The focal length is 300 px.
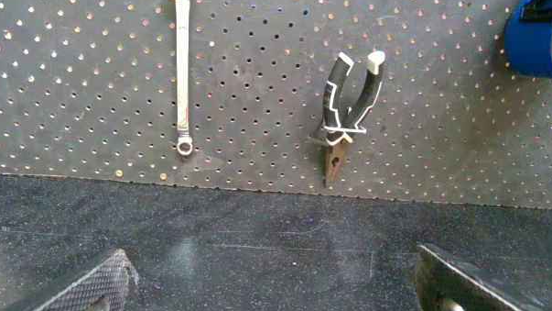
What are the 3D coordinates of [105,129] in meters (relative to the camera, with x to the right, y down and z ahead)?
(-0.192, -0.029, 0.325)

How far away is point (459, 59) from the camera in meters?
0.321

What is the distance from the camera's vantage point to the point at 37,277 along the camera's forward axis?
0.236 m

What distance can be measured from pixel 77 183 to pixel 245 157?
20.2 cm

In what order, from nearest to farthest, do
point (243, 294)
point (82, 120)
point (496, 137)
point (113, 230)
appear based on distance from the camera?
point (243, 294) → point (113, 230) → point (82, 120) → point (496, 137)

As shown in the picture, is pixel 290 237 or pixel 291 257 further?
pixel 290 237

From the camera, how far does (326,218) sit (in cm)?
35.2

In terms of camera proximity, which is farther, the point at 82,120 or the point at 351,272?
the point at 82,120

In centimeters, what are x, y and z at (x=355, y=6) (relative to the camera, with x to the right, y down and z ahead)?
(7.8, -14.5, 29.2)

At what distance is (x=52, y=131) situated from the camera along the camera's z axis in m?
0.320

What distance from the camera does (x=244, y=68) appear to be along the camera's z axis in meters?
0.310

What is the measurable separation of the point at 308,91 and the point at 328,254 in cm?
17.3

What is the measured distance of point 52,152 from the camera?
0.331 m

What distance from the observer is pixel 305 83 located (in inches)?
12.64

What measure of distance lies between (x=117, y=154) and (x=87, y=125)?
45 millimetres

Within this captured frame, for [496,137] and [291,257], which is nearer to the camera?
[291,257]

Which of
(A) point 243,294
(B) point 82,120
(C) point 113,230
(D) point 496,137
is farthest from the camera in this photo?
(D) point 496,137

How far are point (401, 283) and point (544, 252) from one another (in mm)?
204

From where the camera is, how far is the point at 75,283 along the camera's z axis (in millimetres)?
71

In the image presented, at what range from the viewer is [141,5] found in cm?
27.6

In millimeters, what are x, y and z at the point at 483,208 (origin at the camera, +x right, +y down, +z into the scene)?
(285, 73, 415)

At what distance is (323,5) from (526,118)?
0.279m

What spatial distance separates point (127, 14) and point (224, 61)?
0.332ft
